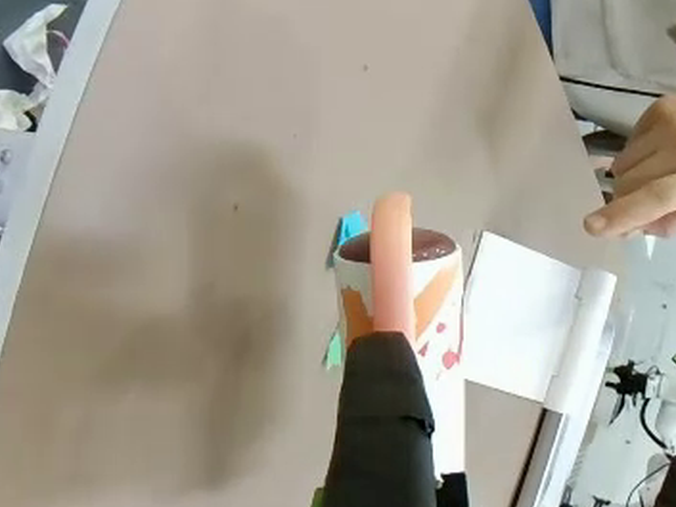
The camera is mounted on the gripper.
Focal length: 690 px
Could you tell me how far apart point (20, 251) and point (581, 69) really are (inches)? 26.1 inches
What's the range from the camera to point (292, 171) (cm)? 26.9 centimeters
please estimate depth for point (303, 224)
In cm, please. 28.3 centimeters
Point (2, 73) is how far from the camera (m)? 0.642 meters
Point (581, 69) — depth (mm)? 703 millimeters
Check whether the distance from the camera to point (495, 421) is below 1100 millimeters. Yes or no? yes
